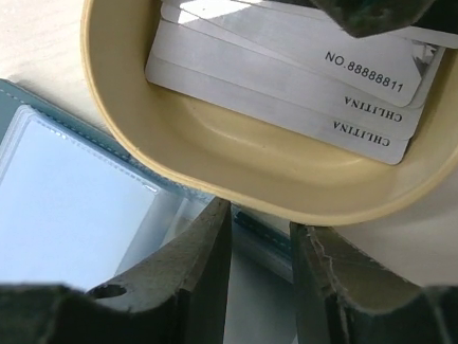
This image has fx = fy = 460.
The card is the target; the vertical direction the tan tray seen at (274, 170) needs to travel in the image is up.
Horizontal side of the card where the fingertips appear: right
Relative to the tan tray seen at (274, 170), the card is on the left in the image.
